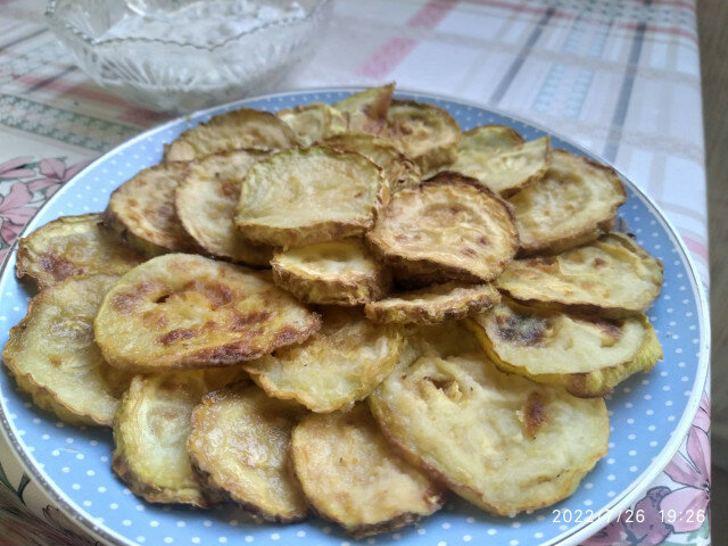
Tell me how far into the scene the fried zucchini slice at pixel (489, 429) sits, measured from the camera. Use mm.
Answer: 345 millimetres
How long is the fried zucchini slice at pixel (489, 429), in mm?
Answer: 76 millimetres
